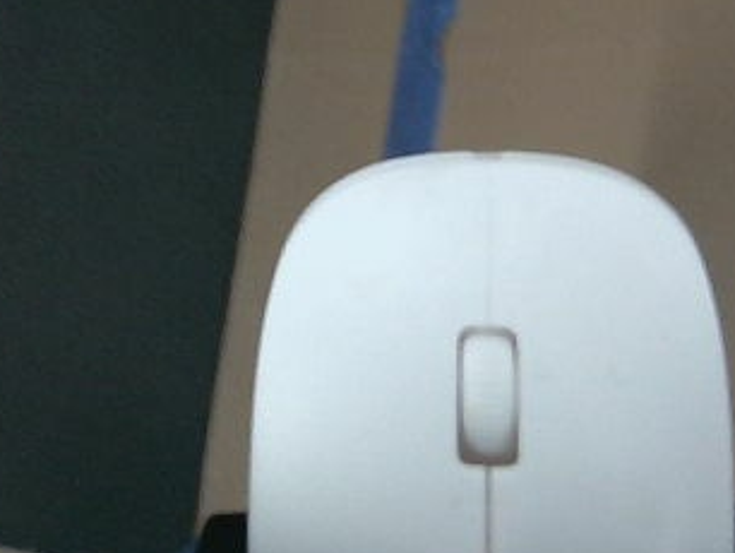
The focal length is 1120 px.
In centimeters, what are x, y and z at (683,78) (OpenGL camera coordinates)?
(6.3, 3.9, -21.8)

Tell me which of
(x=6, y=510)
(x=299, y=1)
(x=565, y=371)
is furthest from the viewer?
(x=6, y=510)

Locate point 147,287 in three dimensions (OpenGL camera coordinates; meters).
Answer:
(-0.045, -0.002, -0.230)

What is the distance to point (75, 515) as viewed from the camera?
0.239 m

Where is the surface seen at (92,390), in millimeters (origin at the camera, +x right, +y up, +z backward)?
(-56, -23, -234)

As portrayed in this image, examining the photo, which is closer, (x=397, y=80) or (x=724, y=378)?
(x=724, y=378)

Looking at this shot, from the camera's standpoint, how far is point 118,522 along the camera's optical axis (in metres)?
0.239

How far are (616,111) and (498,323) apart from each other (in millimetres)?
96

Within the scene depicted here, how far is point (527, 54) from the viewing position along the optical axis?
0.718 feet

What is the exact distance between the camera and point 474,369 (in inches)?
5.44

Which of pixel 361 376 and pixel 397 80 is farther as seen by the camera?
pixel 397 80

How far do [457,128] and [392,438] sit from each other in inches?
3.84

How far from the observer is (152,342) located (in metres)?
0.232

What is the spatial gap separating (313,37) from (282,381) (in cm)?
10.0

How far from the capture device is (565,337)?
138 mm

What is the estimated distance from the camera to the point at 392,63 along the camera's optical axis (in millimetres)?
221

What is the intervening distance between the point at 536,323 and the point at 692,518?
0.030 m

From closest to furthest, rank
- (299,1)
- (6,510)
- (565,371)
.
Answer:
(565,371) → (299,1) → (6,510)

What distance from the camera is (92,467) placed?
9.34 inches

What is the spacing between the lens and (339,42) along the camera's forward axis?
221 mm

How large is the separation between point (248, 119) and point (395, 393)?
10.0cm

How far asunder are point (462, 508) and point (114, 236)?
11.6 centimetres

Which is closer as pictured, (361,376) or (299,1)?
(361,376)
